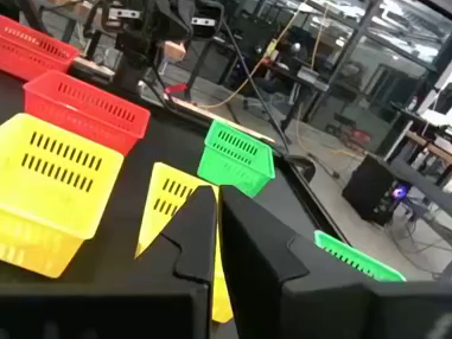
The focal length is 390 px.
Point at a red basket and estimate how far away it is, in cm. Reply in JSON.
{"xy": [14, 48], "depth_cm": 58.5}
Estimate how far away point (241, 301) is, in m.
0.082
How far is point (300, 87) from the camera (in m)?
4.419
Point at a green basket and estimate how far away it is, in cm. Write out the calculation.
Position in the image: (235, 161)
Edges: (206, 147), (272, 178)
Span in the image = √((272 - 206)² + (178 - 147)²) = 73 px
Real span ≈ 10.4 cm
Depth = focal length · real span / span in the image = 390 · 10.4 / 73 = 55.6 cm
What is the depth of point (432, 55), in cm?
449.8
